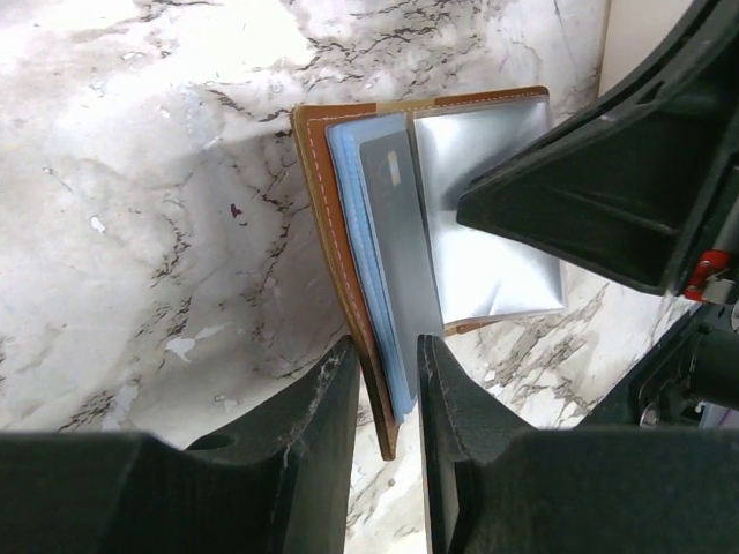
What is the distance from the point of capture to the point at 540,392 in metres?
0.288

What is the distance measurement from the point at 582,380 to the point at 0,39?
320 mm

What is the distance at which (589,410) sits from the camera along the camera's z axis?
0.328 metres

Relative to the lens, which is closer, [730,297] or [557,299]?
[730,297]

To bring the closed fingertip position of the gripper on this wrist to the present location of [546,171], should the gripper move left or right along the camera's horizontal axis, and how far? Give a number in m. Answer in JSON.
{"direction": "right", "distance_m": 0.055}

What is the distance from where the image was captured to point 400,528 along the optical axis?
9.27 inches

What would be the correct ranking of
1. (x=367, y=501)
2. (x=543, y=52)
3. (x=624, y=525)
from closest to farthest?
(x=624, y=525) < (x=367, y=501) < (x=543, y=52)

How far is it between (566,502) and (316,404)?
6.6 cm

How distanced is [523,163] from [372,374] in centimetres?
9.2

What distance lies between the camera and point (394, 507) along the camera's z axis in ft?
0.759

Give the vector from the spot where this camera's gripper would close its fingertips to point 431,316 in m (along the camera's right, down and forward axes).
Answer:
(0.017, -0.005, 0.040)

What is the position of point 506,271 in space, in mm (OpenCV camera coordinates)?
(60, -2, 216)

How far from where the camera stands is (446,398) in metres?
0.093

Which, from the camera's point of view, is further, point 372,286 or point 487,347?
point 487,347

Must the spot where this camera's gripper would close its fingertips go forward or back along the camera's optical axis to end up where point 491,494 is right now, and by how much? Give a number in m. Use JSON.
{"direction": "back", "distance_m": 0.104}

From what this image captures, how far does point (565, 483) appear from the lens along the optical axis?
3.1cm

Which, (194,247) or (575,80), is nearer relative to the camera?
(194,247)

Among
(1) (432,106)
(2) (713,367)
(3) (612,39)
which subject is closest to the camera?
(1) (432,106)

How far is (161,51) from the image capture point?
0.147m

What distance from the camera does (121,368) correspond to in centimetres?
15.5

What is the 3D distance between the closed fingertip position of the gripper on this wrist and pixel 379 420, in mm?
23

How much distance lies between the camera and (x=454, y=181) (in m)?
0.202

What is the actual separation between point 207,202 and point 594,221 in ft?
0.428

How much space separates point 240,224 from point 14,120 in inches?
2.46

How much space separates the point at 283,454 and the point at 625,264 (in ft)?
0.485

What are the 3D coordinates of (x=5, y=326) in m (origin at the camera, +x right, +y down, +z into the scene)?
(-0.094, 0.013, 0.137)

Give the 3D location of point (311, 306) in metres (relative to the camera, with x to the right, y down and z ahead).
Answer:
(-0.021, 0.011, 0.189)
